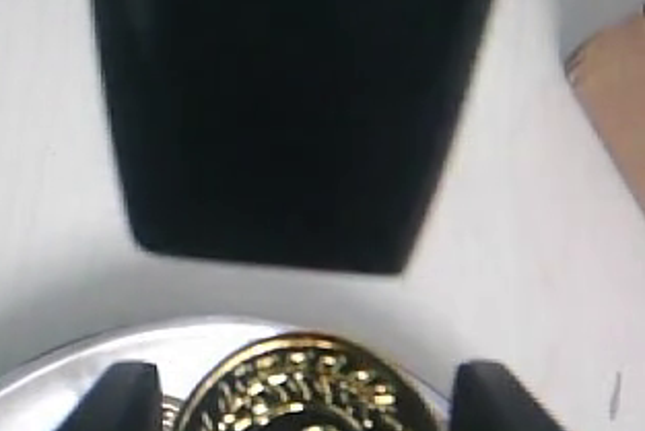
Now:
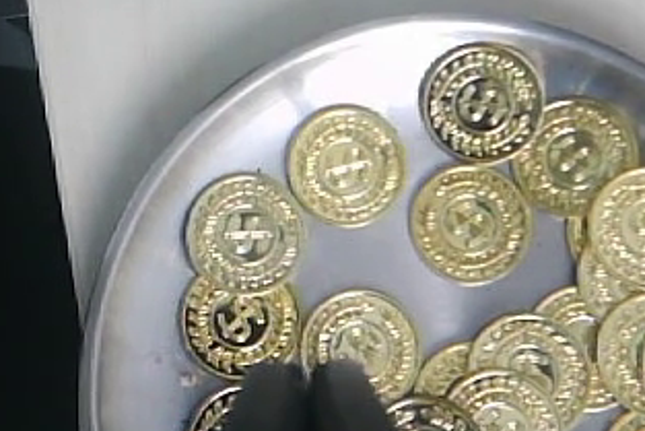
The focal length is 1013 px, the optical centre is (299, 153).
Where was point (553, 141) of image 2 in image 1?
out of view
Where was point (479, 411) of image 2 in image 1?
out of view
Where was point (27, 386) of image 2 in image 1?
out of view
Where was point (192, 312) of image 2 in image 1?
out of view
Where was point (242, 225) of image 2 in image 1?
out of view
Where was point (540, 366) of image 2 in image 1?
out of view
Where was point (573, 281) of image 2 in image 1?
out of view
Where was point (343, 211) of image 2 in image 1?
out of view
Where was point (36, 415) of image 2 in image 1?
out of view
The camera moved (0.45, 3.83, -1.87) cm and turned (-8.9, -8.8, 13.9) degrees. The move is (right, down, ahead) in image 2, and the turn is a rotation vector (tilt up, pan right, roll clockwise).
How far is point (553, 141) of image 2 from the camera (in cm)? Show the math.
In image 1: out of view, so can't triangulate
Estimated depth ≈ 29.4 cm
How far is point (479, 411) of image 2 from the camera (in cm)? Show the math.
In image 1: out of view, so can't triangulate
Estimated depth ≈ 28.2 cm
